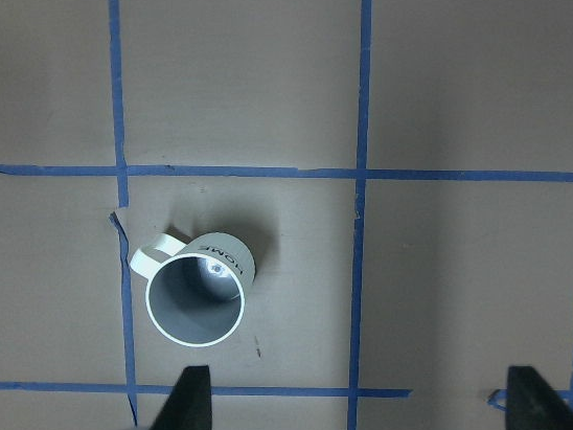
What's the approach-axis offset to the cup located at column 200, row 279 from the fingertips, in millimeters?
340 mm
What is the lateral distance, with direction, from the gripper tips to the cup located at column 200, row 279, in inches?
left: 5.3 in
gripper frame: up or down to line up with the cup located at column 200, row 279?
down
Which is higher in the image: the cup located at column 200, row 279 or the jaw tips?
the cup located at column 200, row 279
